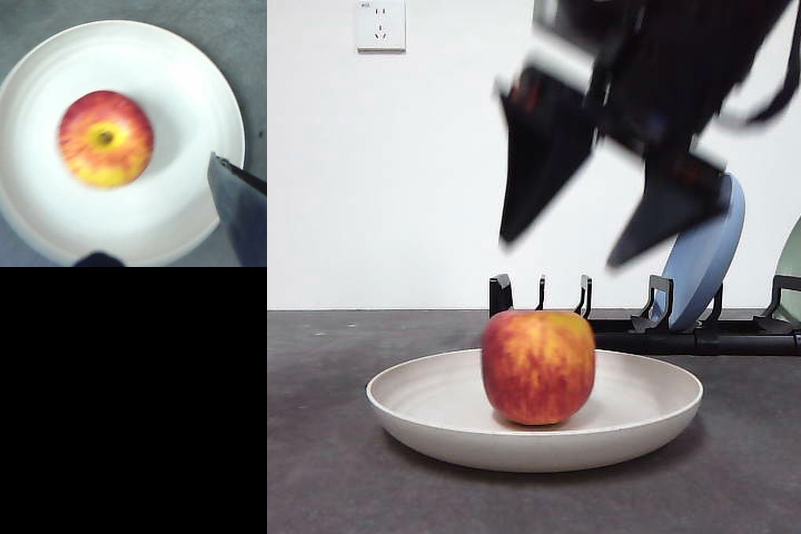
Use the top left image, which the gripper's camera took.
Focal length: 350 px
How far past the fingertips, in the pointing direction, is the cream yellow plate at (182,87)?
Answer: roughly 15.9 cm
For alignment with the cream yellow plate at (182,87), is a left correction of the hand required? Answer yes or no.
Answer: no
